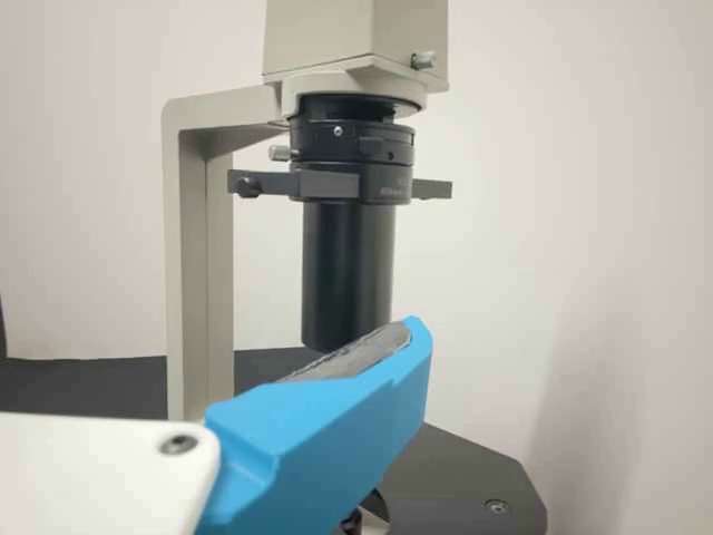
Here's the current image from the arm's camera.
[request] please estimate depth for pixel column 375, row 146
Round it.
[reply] 9 in
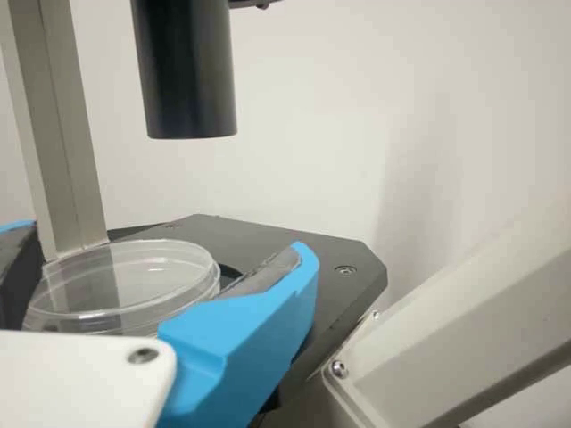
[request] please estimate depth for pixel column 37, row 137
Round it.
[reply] 10 in
